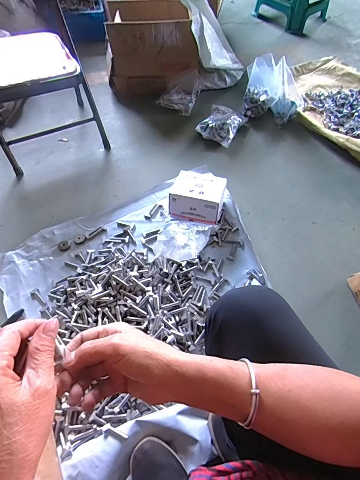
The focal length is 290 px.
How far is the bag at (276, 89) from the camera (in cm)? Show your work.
Endpoints: (281, 57), (281, 125)
Actual size ~ 25.6 cm
Size in pixels = 125 - 57 = 68 px
Depth = focal length * actual size / size in pixels = 290 * 25.6 / 68 = 109.2 cm
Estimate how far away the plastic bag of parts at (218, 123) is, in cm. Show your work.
Endpoints: (229, 107), (205, 140)
Actual size ~ 15.0 cm
Size in pixels = sqrt((229 - 205)**2 + (140 - 107)**2) = 41 px
Depth = focal length * actual size / size in pixels = 290 * 15.0 / 41 = 106.1 cm
